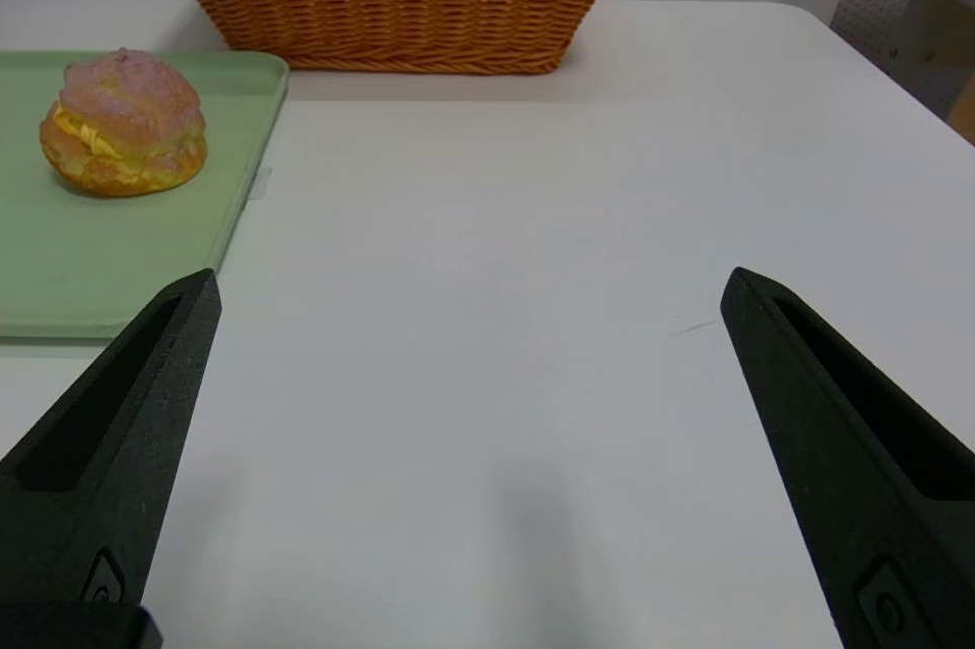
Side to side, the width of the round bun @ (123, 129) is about 7.9 cm.
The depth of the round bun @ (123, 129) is 31.4 cm.
